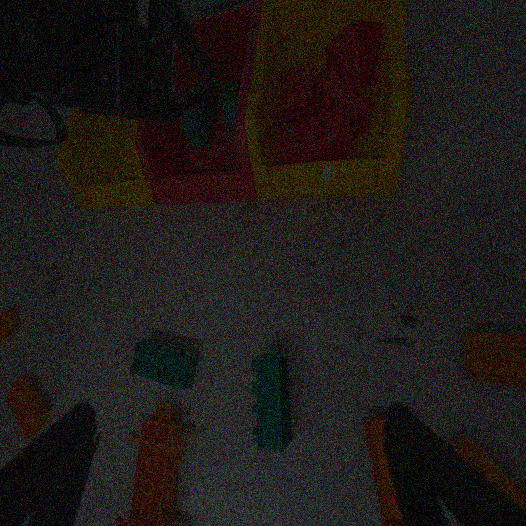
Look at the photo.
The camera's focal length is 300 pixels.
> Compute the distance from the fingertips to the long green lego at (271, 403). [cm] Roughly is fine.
About 15cm from the long green lego at (271, 403).
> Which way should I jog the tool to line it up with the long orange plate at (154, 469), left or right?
I'm going with left.
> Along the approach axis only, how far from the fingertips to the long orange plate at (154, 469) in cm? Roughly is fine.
9cm forward.
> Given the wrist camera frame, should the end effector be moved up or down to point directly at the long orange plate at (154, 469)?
Go down to aim at the long orange plate at (154, 469).
